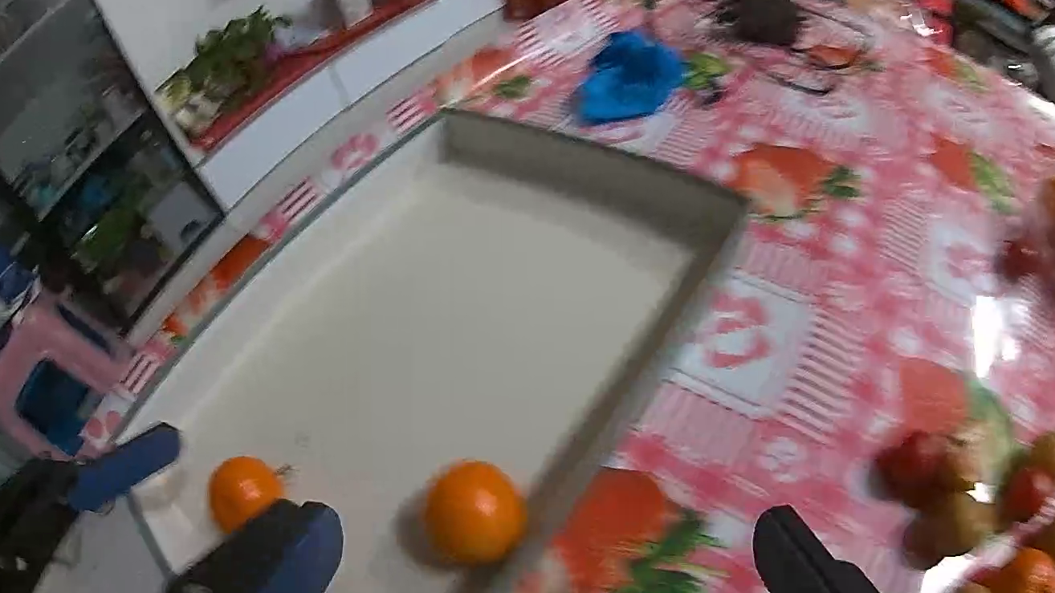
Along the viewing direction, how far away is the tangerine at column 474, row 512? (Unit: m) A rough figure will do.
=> 0.15
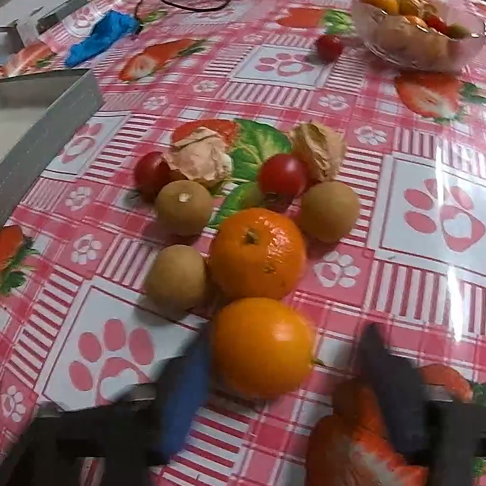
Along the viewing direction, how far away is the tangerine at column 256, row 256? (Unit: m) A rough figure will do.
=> 0.11
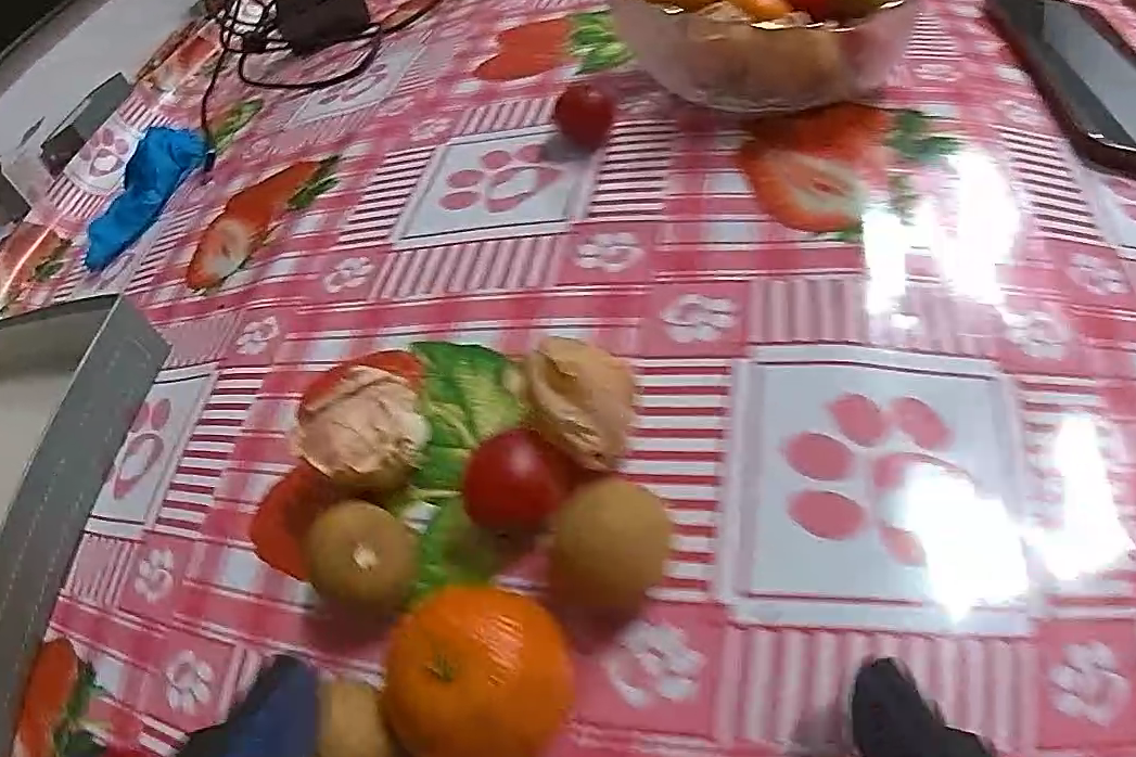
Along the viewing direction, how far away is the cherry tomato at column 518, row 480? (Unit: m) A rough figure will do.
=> 0.14
